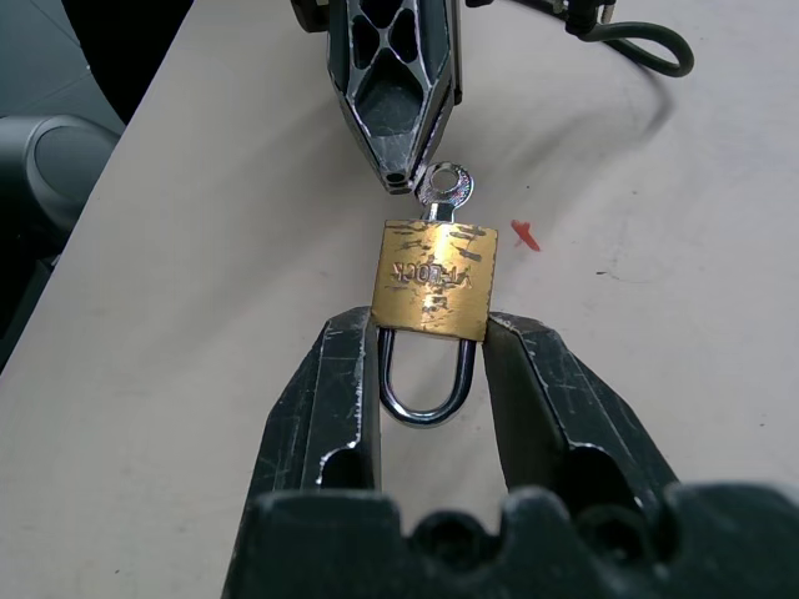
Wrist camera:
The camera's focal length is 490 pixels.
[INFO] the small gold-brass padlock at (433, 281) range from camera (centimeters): 10
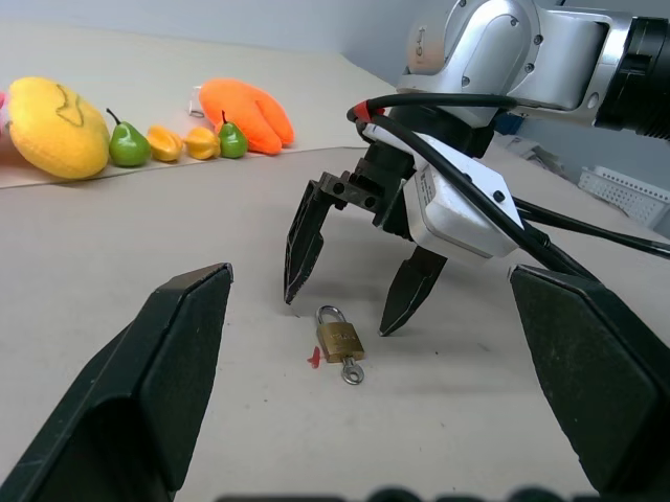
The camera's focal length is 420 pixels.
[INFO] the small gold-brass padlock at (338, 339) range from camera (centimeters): 25
